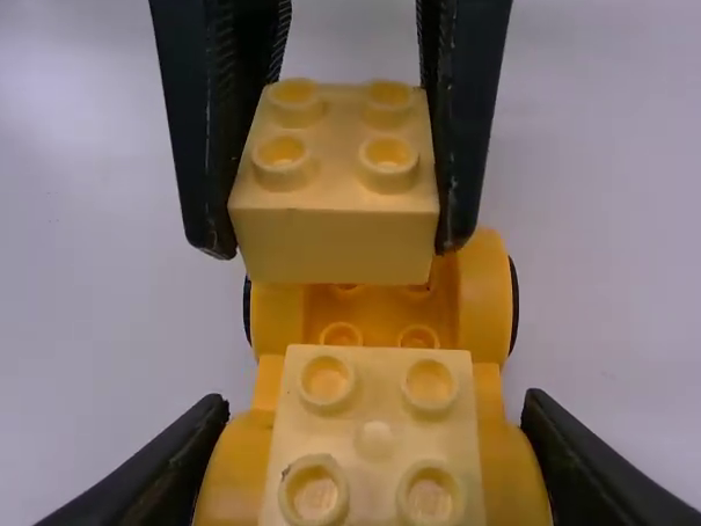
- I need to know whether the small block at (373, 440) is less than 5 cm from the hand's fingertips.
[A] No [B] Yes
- B
